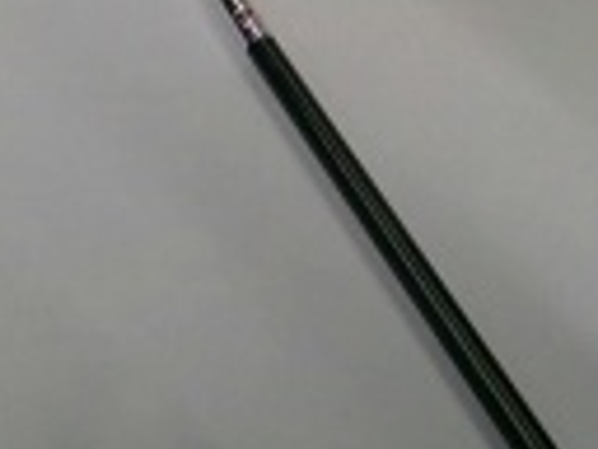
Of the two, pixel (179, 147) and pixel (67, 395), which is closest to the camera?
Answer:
pixel (67, 395)
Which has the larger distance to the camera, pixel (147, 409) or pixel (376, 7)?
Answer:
pixel (376, 7)
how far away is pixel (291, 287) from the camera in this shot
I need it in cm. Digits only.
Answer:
17.0
